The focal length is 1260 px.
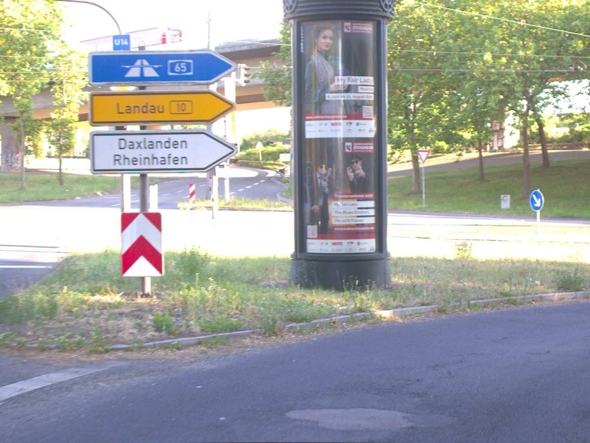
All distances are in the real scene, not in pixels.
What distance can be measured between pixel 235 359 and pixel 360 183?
22.5 ft

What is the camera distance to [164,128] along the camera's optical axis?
1484 cm

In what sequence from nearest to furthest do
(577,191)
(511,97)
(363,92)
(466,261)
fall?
(363,92), (466,261), (511,97), (577,191)

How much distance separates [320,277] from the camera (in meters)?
18.8

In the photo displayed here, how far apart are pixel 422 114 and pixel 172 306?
55.1 metres

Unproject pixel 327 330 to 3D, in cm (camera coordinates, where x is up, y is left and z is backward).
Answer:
(-124, -37, -1447)

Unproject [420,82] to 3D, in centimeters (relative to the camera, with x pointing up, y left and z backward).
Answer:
(719, -655, -6603)

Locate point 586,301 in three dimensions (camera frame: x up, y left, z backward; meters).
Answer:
(-1.23, -4.57, -19.84)

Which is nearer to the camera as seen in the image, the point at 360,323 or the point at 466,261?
the point at 360,323

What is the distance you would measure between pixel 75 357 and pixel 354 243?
315 inches

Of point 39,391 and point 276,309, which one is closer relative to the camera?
point 39,391

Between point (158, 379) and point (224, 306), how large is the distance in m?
3.72

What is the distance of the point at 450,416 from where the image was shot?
9382 mm

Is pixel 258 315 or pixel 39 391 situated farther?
pixel 258 315

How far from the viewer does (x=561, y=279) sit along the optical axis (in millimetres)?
22003

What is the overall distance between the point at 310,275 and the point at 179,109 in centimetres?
490

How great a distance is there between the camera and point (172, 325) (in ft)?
40.9

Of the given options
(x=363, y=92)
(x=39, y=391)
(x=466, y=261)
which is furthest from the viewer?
(x=466, y=261)

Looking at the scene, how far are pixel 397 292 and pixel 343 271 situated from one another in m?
0.93

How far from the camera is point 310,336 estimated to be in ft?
45.9

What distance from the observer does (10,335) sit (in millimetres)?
12184

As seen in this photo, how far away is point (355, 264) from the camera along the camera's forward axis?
1866 centimetres

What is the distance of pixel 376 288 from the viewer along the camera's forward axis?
1827 cm
